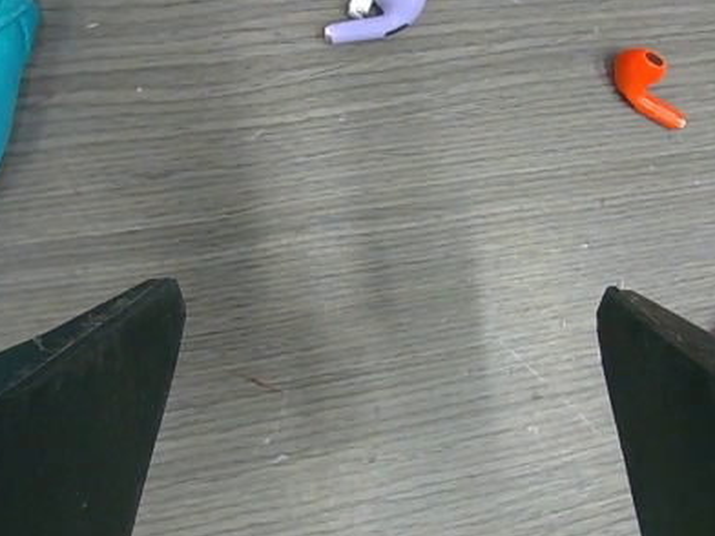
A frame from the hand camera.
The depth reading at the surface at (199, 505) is 0.209 meters.
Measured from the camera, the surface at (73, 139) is 0.201 meters away.
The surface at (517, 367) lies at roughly 0.224 meters from the camera.
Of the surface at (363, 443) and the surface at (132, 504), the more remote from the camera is the surface at (363, 443).
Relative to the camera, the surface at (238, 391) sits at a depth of 0.210 meters.
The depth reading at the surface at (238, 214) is 0.209 meters.
